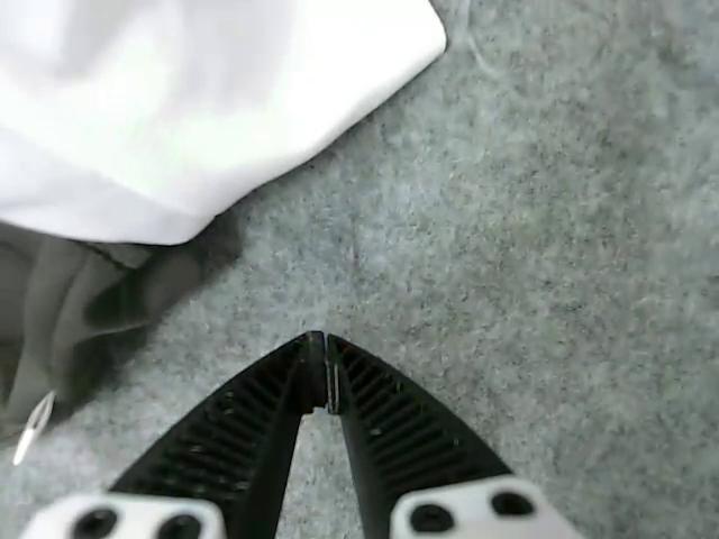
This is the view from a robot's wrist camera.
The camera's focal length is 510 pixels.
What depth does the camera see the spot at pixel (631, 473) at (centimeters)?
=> 14 centimeters
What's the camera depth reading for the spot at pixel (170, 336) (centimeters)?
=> 16 centimeters
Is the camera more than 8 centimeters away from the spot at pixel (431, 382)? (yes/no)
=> yes
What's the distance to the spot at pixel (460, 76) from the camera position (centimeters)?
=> 15 centimeters
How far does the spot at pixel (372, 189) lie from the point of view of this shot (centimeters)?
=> 15 centimeters
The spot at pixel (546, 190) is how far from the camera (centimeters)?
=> 14 centimeters
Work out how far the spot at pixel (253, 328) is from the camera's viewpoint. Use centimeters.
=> 15 centimeters
